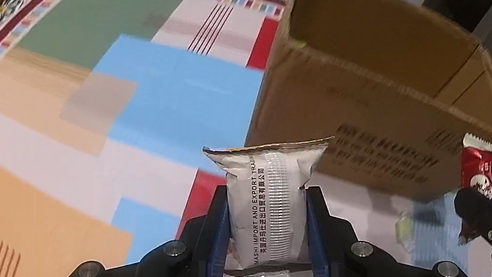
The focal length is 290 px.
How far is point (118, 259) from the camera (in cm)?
20.9
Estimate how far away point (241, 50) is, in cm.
38.4
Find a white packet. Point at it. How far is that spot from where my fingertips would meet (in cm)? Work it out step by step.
Where the fingertips would meet: at (267, 196), depth ≈ 13.1 cm
White packet: at (268, 202), depth ≈ 9.9 cm
Ahead = object depth - fingertip depth = 9.9 - 13.1 = -3.2 cm
Right of the fingertips ≈ 0.0 cm
Down from the fingertips ≈ -0.7 cm
Distance = √(ahead² + right² + down²) = √((-3.2)² + 0.0² + (-0.7)²) = 3.3 cm
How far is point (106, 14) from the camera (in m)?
0.378
